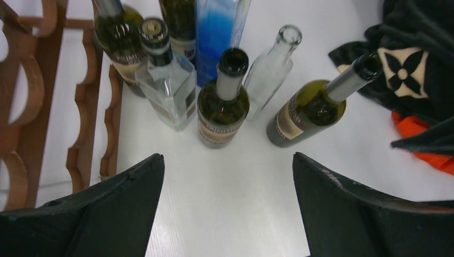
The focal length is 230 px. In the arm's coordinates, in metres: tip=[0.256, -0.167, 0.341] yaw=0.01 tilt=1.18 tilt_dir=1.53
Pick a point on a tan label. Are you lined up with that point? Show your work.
Tan label: at (218, 134)
Spot straight below the gripper: (208, 186)
Gap right in the image ≈ 0.008 m
Gap up in the image ≈ 0.069 m
Image right, in the arm's axes = (cos(yaw), sin(yaw)) = (cos(0.01), sin(0.01)) = (1.000, 0.010)
Image up, in the arm's axes = (-sin(yaw), cos(yaw)) = (-0.010, 1.000)
Move = gap right * image right + gap up * image up = 0.008 * (1.000, 0.010) + 0.069 * (-0.010, 1.000) = (0.007, 0.069) m
Goal = tip + move = (0.256, -0.167) + (0.007, 0.069) = (0.263, -0.098) m
Length of the move = sqrt(0.007^2 + 0.069^2) = 0.069 m
Lined up (within 0.02 m)? 0.069 >= 0.02, so no
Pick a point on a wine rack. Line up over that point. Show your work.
Wine rack: at (33, 53)
Spot straight below the gripper: (208, 186)
Gap right in the image ≈ -0.186 m
Gap up in the image ≈ 0.114 m
Image right, in the arm's axes = (cos(yaw), sin(yaw)) = (cos(0.01), sin(0.01)) = (1.000, 0.010)
Image up, in the arm's axes = (-sin(yaw), cos(yaw)) = (-0.010, 1.000)
Move = gap right * image right + gap up * image up = -0.186 * (1.000, 0.010) + 0.114 * (-0.010, 1.000) = (-0.187, 0.112) m
Goal = tip + move = (0.256, -0.167) + (-0.187, 0.112) = (0.069, -0.055) m
Length of the move = sqrt((-0.187)^2 + 0.112^2) = 0.218 m
Lined up already (within 0.02 m)? 0.218 >= 0.02, so no
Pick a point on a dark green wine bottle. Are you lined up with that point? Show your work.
Dark green wine bottle: at (222, 100)
Spot straight below the gripper: (208, 186)
Gap right in the image ≈ 0.007 m
Gap up in the image ≈ 0.092 m
Image right, in the arm's axes = (cos(yaw), sin(yaw)) = (cos(0.01), sin(0.01)) = (1.000, 0.010)
Image up, in the arm's axes = (-sin(yaw), cos(yaw)) = (-0.010, 1.000)
Move = gap right * image right + gap up * image up = 0.007 * (1.000, 0.010) + 0.092 * (-0.010, 1.000) = (0.006, 0.092) m
Goal = tip + move = (0.256, -0.167) + (0.006, 0.092) = (0.262, -0.075) m
Length of the move = sqrt(0.006^2 + 0.092^2) = 0.092 m
Lined up (within 0.02 m)? 0.092 >= 0.02, so no
